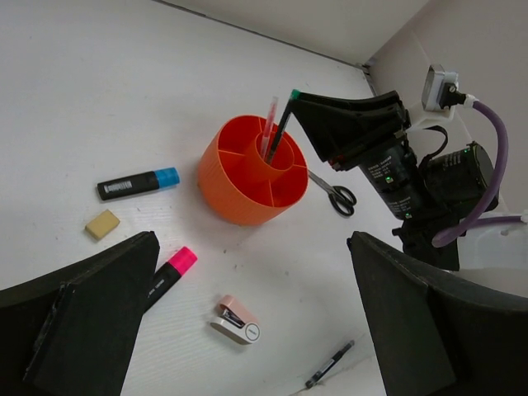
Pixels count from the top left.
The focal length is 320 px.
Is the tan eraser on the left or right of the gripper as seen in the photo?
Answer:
Left.
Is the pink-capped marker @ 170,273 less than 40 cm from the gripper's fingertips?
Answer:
Yes.
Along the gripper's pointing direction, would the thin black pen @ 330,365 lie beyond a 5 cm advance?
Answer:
No.
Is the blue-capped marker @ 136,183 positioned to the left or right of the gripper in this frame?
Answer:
Left.
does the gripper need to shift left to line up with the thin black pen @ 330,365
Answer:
No.
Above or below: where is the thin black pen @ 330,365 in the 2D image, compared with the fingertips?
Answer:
Below.
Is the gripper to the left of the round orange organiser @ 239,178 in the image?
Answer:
No.
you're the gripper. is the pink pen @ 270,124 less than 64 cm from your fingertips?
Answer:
Yes.
